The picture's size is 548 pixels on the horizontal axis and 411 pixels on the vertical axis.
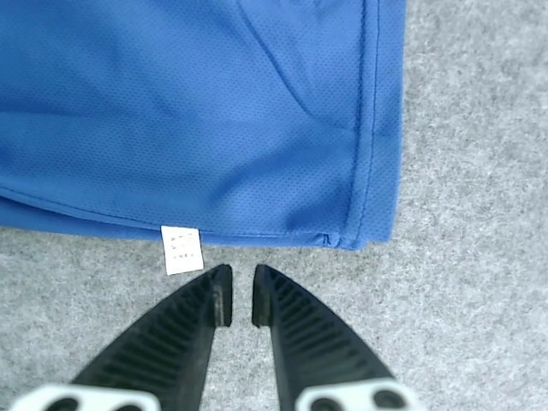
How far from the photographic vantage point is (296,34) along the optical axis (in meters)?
0.158

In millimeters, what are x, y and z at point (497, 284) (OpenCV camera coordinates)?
(108, 40, 184)

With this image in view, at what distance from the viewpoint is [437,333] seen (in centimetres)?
18.7

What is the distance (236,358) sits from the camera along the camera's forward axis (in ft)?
0.601

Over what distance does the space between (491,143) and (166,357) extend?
0.524ft

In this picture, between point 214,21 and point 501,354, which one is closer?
point 214,21

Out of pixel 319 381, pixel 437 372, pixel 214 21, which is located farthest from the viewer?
pixel 437 372

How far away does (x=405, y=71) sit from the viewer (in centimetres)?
16.4

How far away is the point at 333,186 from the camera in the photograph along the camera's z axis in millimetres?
161

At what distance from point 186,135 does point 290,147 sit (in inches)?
1.71

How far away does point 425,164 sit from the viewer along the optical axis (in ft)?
0.562

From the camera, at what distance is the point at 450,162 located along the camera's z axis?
17.2 cm

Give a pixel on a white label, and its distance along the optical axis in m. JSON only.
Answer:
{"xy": [181, 248], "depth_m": 0.165}

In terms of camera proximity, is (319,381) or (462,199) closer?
(319,381)

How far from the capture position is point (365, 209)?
0.158 m

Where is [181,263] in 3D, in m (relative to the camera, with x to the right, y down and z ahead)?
(-0.037, 0.027, 0.167)

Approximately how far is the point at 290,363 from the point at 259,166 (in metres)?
0.091

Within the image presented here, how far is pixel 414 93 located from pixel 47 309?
0.612ft
